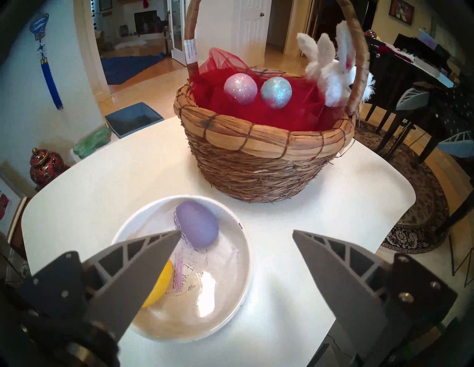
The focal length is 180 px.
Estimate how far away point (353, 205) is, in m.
0.274
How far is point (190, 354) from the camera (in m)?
0.145
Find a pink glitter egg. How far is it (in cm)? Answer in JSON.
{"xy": [240, 89], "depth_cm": 20.1}
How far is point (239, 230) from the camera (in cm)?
18.3
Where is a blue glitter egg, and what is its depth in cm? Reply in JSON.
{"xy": [276, 92], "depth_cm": 21.5}
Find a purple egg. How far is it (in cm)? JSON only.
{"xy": [197, 226], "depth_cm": 18.1}
